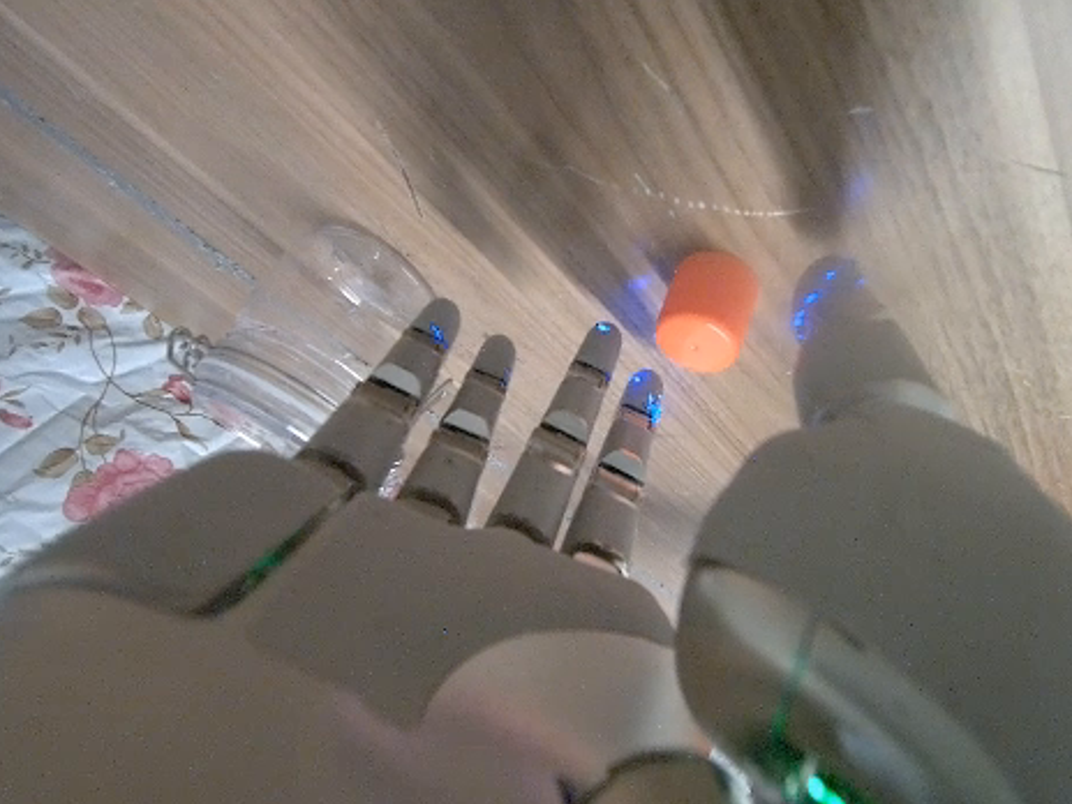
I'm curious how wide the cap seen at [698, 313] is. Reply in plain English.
Just about 2.5 centimetres.
